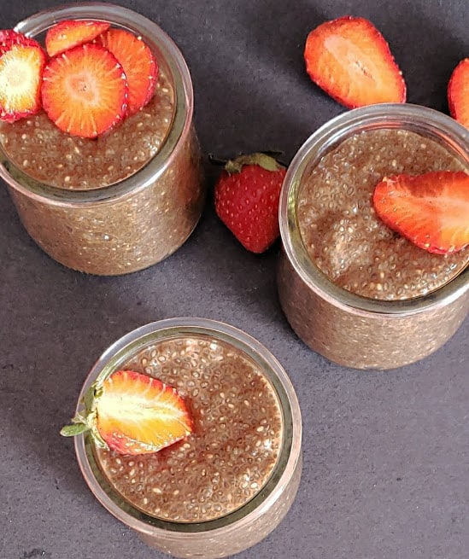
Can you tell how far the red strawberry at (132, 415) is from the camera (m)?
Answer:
Looks like 0.457 m.
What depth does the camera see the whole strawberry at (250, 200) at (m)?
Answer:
0.496 m.
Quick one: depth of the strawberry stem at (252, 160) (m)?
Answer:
It's about 0.495 m away.
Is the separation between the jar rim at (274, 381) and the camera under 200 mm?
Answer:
No
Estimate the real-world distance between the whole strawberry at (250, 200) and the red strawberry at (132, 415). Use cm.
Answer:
I get 9.2 cm.
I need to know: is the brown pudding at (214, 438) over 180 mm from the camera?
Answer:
Yes
